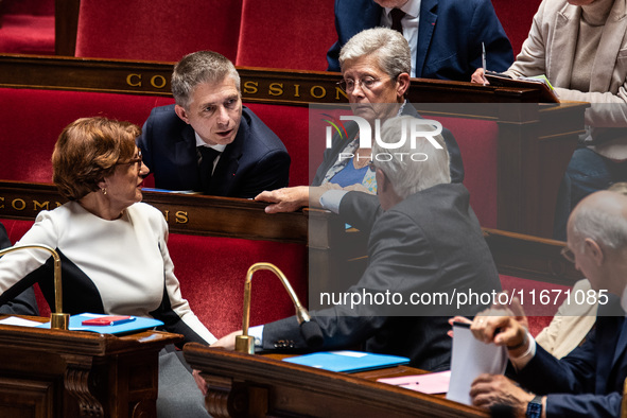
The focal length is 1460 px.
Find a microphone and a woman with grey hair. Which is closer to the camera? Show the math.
Microphone: at (300, 313), depth: about 316.3 cm
Woman with grey hair: at (367, 102), depth: about 414.2 cm
Comparison: 316.3 < 414.2
Closer: microphone
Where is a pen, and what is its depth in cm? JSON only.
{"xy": [484, 61], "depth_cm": 438.7}
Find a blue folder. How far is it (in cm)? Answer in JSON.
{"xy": [109, 328], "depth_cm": 345.7}
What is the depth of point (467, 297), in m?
3.123
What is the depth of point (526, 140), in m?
3.998
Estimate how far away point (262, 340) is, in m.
3.264
